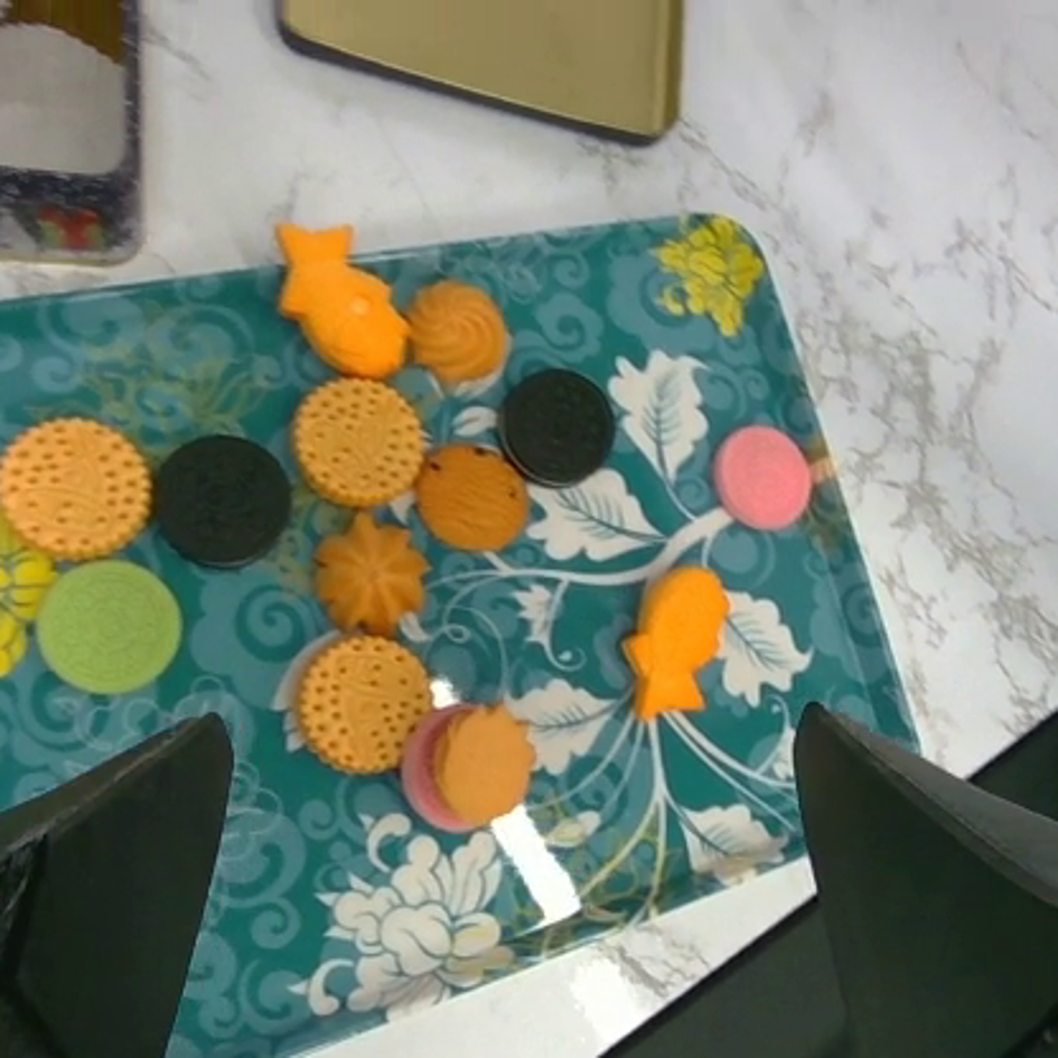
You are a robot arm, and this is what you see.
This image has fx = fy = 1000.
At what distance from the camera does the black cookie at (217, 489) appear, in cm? Around 34.0 cm.
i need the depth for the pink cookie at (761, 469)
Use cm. Roughly 41.6 cm.
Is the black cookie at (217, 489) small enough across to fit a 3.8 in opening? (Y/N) Y
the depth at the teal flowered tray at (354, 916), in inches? About 13.5 in from the camera.
